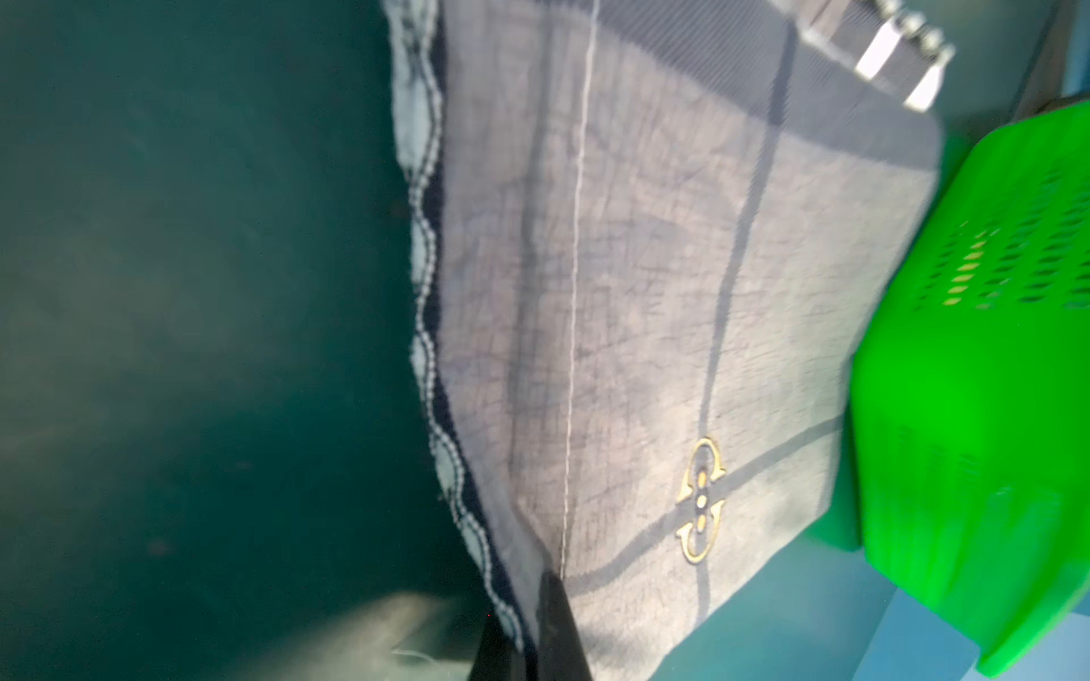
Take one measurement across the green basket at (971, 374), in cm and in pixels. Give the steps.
Real span ~ 27.6 cm
Opposite edges: (970, 154), (970, 638)
Apparent span = 638 - 154 = 484 px
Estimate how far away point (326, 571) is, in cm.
7.5
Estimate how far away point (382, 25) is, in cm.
5.5
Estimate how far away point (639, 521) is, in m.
0.109
